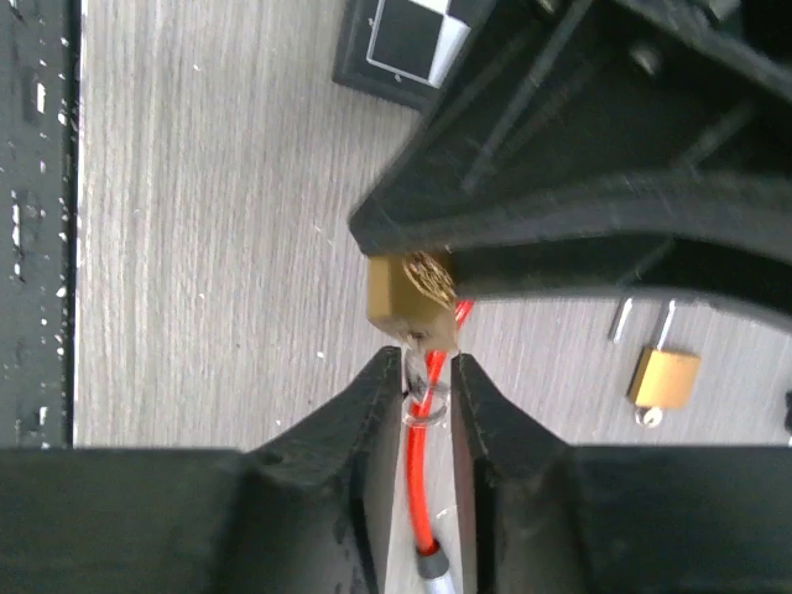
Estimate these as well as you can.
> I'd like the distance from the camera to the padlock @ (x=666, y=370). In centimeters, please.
Maybe 46 centimetres.
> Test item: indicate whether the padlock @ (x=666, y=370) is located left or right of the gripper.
Right.
